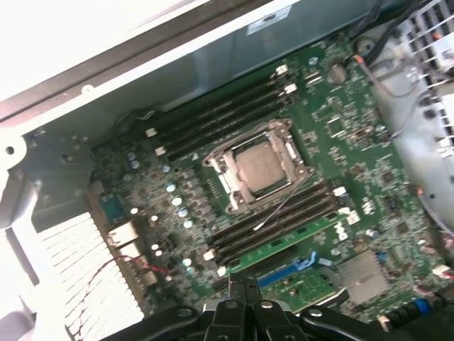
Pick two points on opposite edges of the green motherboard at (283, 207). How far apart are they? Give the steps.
Real size ~ 28.6 cm
Edges: (154, 264), (399, 157)
Size in pixels = sqrt((399 - 154)**2 + (264 - 157)**2) = 267 px
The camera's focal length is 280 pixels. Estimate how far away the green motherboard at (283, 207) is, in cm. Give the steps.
Depth = focal length * real size / size in pixels = 280 * 28.6 / 267 = 30.0 cm
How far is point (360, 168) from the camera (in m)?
0.301
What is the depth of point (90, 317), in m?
0.193
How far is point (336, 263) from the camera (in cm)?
30.5
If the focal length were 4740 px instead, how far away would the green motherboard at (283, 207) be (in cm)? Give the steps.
Depth = focal length * real size / size in pixels = 4740 * 28.6 / 267 = 507.7 cm
